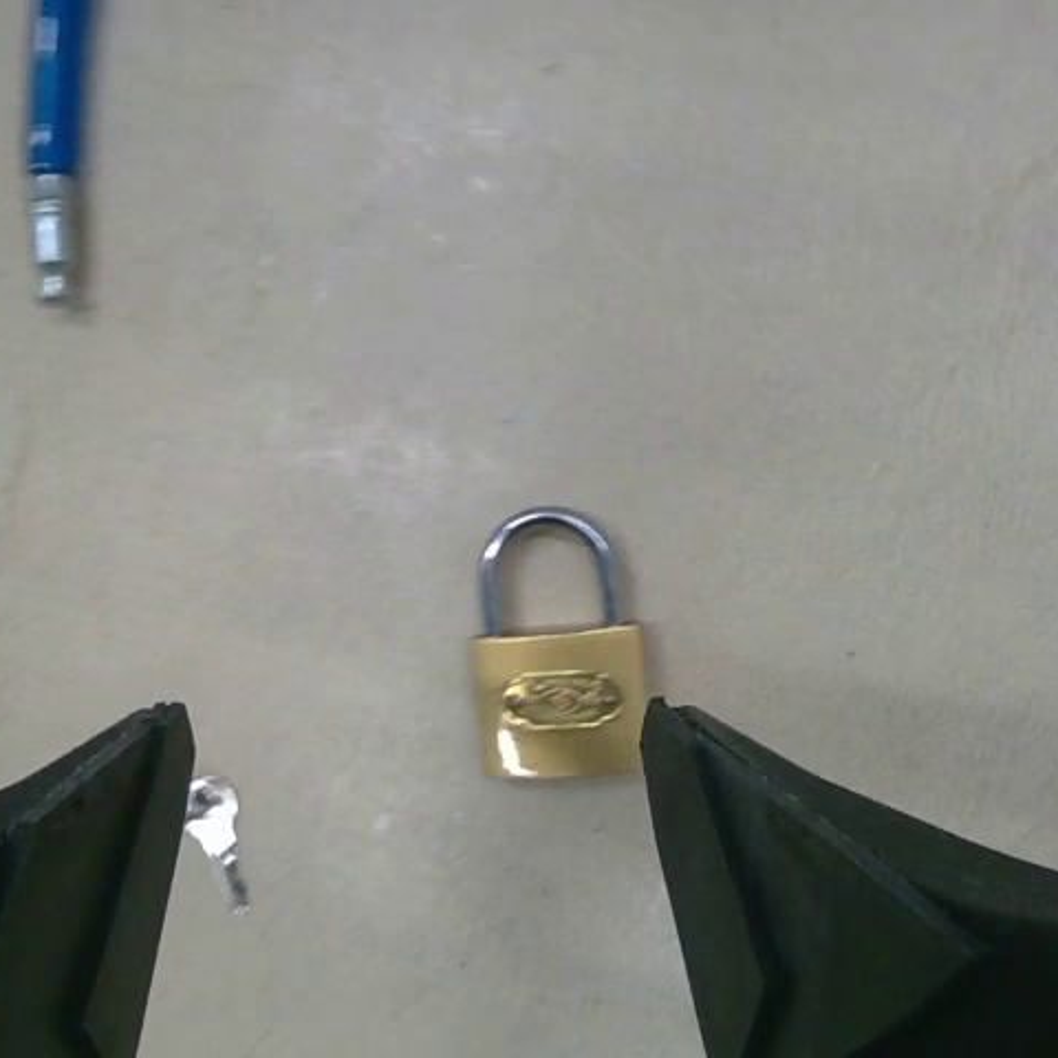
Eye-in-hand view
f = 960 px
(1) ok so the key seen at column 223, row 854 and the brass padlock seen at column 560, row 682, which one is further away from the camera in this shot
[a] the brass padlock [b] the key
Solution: b
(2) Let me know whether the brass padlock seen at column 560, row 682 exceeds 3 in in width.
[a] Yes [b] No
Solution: b
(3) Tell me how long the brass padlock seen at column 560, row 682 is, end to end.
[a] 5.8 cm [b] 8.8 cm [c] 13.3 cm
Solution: a
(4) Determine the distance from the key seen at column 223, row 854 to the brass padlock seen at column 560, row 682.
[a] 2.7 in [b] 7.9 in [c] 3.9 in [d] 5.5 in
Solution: c
